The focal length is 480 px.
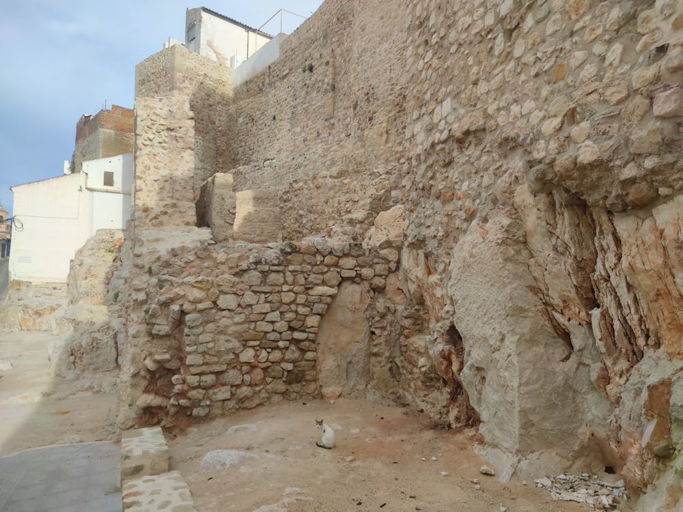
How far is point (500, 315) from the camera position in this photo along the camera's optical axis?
10.8ft

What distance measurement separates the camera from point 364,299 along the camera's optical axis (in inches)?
214

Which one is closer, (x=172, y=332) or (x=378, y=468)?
(x=378, y=468)

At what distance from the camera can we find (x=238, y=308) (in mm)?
5066

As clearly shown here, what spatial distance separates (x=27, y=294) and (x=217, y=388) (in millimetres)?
17258

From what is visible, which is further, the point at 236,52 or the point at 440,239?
the point at 236,52

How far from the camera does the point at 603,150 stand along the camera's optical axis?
93.9 inches

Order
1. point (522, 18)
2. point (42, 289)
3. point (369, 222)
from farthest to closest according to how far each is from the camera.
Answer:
1. point (42, 289)
2. point (369, 222)
3. point (522, 18)

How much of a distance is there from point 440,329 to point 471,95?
1969mm

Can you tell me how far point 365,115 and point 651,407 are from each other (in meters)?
9.75

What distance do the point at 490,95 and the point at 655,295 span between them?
6.01 ft

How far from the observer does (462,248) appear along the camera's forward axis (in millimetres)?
3771

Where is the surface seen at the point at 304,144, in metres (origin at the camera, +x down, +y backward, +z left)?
(-3.34, -14.34, 1.09)

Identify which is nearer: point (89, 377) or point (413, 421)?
point (413, 421)

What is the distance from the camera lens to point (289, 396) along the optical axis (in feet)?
17.1

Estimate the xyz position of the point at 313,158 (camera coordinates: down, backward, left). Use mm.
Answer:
(-2375, -11719, 692)

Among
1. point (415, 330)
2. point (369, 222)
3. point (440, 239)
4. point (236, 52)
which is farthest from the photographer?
point (236, 52)

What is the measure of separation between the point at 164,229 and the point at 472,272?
15.4ft

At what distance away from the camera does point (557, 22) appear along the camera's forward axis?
278cm

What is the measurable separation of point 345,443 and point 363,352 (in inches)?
58.2

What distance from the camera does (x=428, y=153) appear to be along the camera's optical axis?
172 inches

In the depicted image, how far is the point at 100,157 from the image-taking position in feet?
82.1

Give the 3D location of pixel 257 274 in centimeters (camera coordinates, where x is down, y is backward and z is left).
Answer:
(20, -516, 90)
